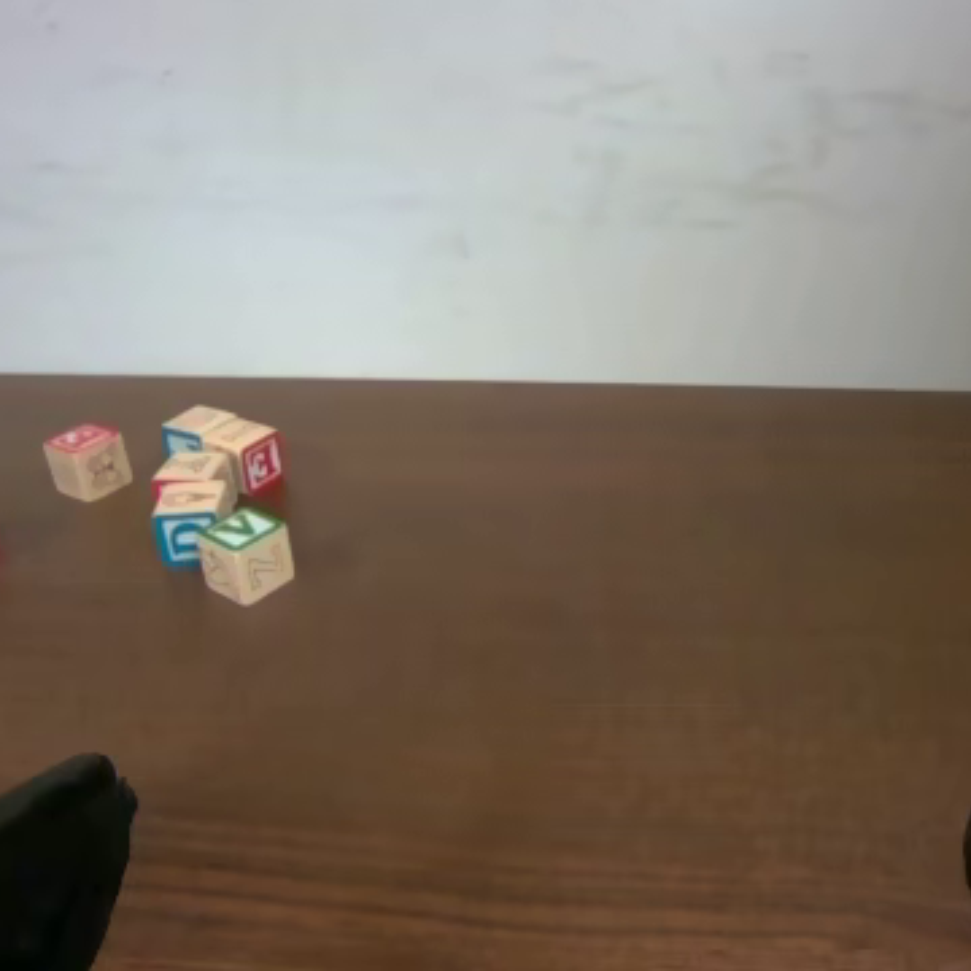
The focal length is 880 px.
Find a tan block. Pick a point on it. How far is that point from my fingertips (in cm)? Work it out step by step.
Where the fingertips would meet: pixel (540, 803), depth ~ 9.5 cm
Tan block: pixel (84, 454), depth ~ 47.8 cm
Ahead = object depth - fingertip depth = 47.8 - 9.5 = 38.3 cm
Right of the fingertips ~ -25.1 cm
Down from the fingertips ~ -5.0 cm
Distance = sqrt(ahead**2 + right**2 + down**2) = sqrt(38.3**2 + (-25.1)**2 + (-5.0)**2) = 46.1 cm
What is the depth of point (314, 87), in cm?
54.3
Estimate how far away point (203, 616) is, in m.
0.400
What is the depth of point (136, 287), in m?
0.613
